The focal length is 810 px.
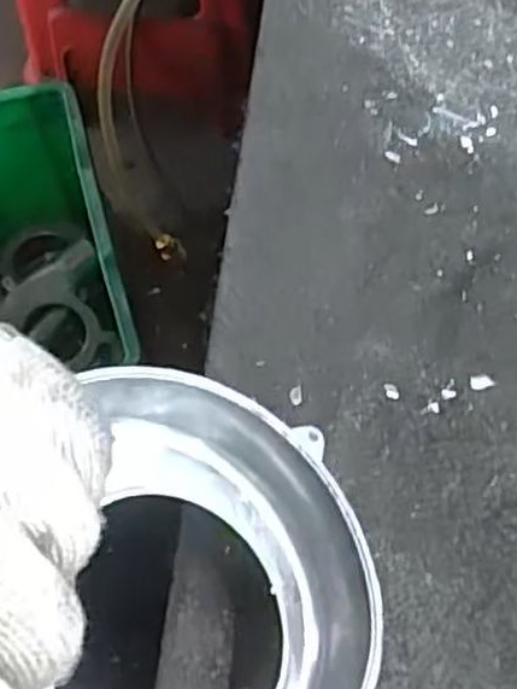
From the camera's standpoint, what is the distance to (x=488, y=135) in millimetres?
376

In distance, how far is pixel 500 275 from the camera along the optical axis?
348 mm

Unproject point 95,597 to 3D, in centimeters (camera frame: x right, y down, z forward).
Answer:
(-5.9, 9.2, 30.6)

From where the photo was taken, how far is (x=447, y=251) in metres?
0.353

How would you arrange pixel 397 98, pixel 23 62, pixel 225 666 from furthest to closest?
pixel 23 62
pixel 397 98
pixel 225 666

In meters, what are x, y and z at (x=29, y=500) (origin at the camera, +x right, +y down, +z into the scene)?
(-0.052, 0.035, 0.190)

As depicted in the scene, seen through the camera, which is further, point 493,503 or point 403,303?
point 403,303

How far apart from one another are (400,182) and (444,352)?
8.5 centimetres

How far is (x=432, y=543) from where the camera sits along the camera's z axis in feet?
1.013

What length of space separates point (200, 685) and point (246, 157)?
219 mm

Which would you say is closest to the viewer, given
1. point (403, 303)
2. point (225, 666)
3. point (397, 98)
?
point (225, 666)

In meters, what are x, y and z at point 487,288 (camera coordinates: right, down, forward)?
(0.098, -0.024, 0.347)

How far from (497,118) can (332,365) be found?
14.9cm

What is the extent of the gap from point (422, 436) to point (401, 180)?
0.120 metres

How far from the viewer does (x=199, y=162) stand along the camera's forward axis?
1.207 metres

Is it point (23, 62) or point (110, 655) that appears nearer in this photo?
point (110, 655)

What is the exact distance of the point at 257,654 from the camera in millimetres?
294

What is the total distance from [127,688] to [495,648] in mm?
130

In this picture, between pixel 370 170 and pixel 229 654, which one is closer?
pixel 229 654

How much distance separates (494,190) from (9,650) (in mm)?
284

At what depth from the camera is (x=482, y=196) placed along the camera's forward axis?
14.36 inches

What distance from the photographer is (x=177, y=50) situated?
1.162 metres

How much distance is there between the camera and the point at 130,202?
1.237 m
